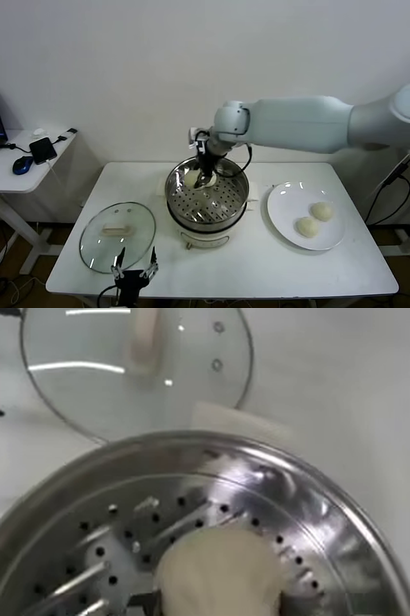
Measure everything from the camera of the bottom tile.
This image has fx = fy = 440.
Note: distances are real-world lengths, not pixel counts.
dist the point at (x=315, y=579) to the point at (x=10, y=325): 0.45 m
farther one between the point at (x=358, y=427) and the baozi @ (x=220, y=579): the point at (x=358, y=427)
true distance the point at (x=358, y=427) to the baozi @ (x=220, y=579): 0.42 m
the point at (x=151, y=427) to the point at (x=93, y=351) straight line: 0.12 m
